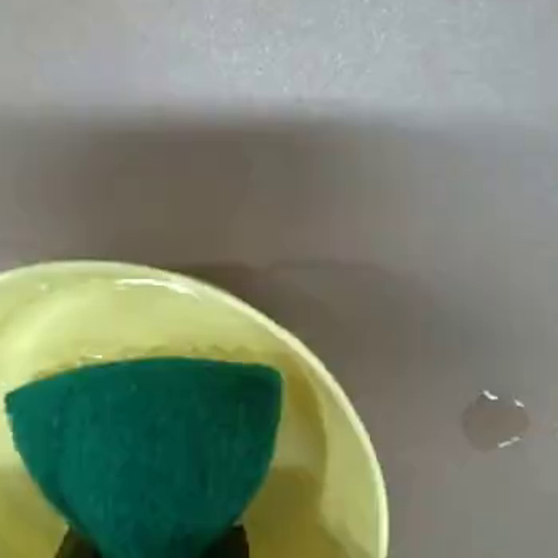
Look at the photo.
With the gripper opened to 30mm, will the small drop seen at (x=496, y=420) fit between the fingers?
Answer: Yep.
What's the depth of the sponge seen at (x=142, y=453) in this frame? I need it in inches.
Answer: 5.1in, roughly.
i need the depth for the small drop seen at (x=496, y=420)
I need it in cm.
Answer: Roughly 16.4cm.
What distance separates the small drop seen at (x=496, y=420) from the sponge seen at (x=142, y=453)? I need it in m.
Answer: It's about 0.098m.
